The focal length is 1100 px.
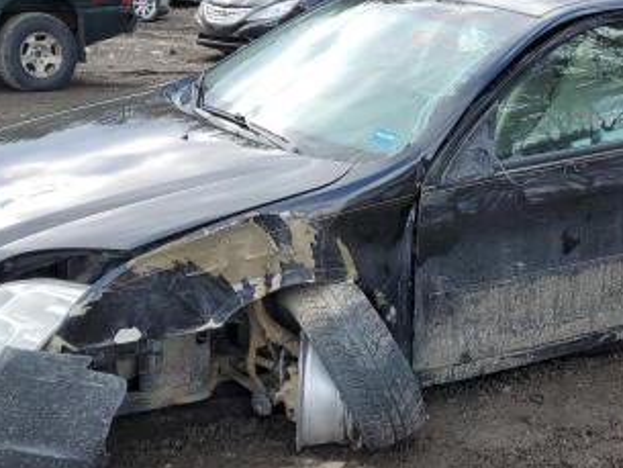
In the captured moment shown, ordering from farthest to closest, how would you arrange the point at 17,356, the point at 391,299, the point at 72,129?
the point at 72,129 → the point at 391,299 → the point at 17,356

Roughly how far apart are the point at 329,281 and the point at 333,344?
0.65 ft

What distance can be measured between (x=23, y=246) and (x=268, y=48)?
6.23 feet

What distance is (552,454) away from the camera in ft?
12.0

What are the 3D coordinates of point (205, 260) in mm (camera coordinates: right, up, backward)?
(-305, -77, -3212)

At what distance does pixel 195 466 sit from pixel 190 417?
289 millimetres

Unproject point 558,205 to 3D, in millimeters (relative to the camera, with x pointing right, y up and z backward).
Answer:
(860, 100, -3797)

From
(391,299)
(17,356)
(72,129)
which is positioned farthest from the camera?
(72,129)

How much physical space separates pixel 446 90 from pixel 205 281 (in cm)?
116

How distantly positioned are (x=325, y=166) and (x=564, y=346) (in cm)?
115

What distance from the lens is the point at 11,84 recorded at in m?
11.0

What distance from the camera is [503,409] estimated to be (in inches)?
155

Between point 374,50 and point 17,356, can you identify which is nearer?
point 17,356

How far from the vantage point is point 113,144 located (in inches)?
155

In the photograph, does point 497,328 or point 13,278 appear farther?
point 497,328

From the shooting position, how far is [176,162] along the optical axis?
368cm

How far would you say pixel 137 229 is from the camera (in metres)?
3.22

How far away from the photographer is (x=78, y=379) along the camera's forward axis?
3018 mm

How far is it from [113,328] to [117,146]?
38.8 inches

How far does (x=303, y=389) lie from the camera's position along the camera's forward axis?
3.45m

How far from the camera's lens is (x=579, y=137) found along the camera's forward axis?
154 inches

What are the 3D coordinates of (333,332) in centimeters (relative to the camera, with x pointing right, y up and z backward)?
(7, -30, -335)

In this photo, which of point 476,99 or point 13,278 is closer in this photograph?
point 13,278
